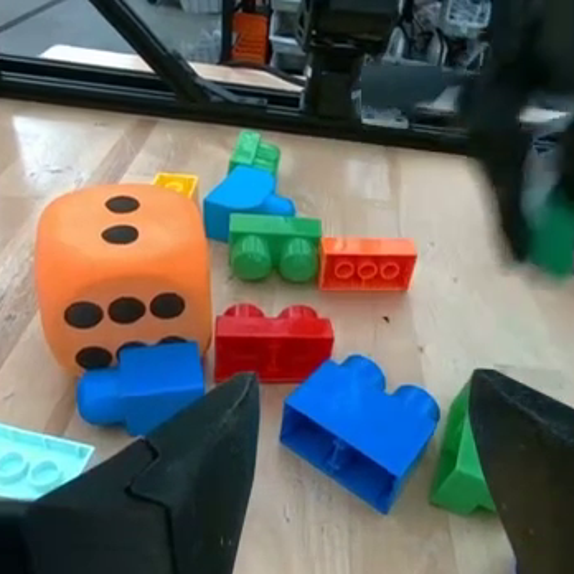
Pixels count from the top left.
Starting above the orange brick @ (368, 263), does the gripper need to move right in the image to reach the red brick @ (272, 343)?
no
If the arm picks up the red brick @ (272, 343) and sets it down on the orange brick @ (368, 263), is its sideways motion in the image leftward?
no
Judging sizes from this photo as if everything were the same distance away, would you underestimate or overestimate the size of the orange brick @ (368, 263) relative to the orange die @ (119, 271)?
underestimate
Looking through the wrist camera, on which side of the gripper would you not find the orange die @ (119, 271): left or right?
right
